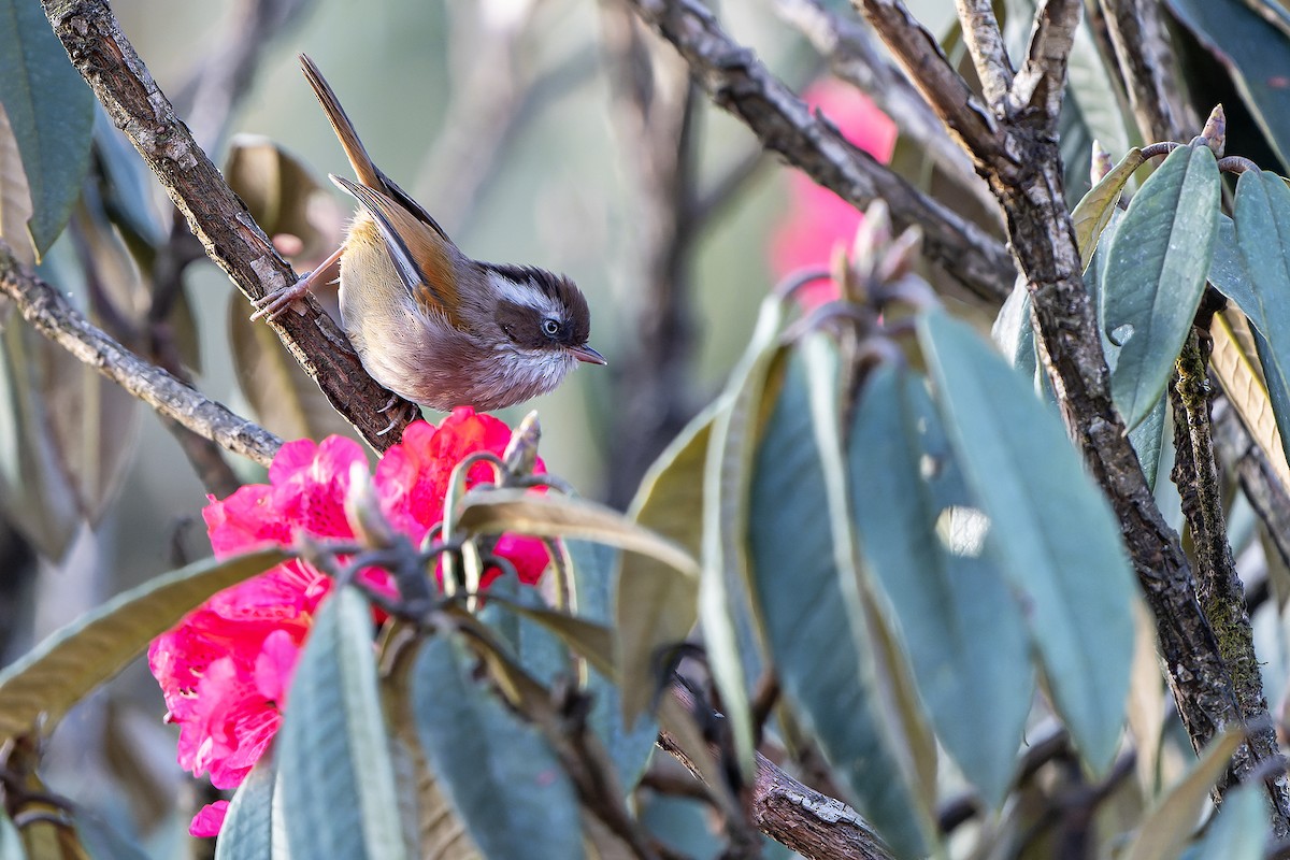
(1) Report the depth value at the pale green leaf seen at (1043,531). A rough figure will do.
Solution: The depth is 423 mm.
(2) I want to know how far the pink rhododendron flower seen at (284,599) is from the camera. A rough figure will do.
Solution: Around 502 mm.
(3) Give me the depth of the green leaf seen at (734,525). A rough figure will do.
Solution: Roughly 426 mm.
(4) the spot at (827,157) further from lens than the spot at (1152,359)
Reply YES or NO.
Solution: YES
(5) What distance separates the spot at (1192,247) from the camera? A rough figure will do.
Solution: The depth is 506 mm.
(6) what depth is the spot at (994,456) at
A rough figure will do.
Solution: The spot at (994,456) sits about 423 mm away.
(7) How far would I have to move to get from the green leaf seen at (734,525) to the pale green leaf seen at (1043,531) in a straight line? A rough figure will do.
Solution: ~66 mm
